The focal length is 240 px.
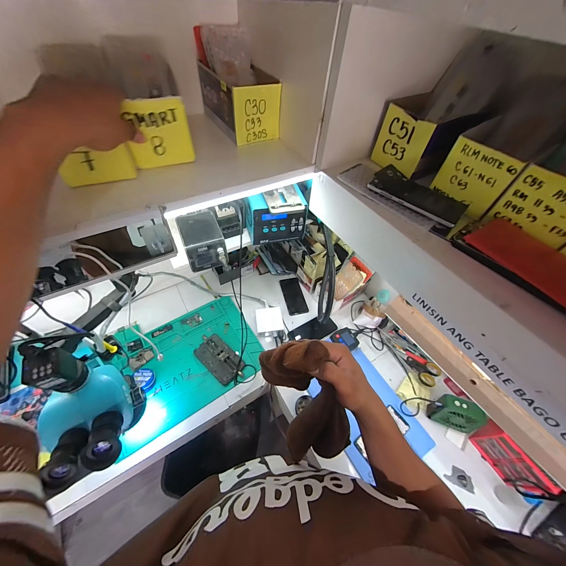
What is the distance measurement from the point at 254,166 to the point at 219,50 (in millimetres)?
200

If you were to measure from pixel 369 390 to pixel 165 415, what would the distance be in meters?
0.57

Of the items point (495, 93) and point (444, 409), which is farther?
point (444, 409)

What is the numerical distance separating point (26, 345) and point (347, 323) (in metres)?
0.78

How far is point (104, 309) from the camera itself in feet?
1.78

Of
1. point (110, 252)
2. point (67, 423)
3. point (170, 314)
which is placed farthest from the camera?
point (170, 314)

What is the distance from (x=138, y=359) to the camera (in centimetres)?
71.9

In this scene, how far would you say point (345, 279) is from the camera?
0.80 metres

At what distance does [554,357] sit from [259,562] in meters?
0.33

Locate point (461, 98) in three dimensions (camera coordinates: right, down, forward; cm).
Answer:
(30.9, -32.0, 41.7)

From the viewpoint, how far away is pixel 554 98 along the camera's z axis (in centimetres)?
34.3

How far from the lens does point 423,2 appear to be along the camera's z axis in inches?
6.59

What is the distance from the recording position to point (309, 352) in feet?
1.00

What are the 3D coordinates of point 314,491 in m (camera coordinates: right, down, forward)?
(0.033, 0.219, 0.252)

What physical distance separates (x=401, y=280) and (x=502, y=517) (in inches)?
25.51

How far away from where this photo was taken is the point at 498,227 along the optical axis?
314 mm

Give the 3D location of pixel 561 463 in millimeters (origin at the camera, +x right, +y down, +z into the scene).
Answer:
(323, 210, 279)

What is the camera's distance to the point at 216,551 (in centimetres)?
18.4

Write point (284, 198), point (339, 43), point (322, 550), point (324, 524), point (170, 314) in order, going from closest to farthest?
1. point (322, 550)
2. point (324, 524)
3. point (339, 43)
4. point (284, 198)
5. point (170, 314)

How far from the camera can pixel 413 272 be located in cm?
36.0

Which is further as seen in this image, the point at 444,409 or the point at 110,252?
the point at 110,252

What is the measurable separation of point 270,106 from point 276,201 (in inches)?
7.31

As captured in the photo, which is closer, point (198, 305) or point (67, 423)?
point (67, 423)
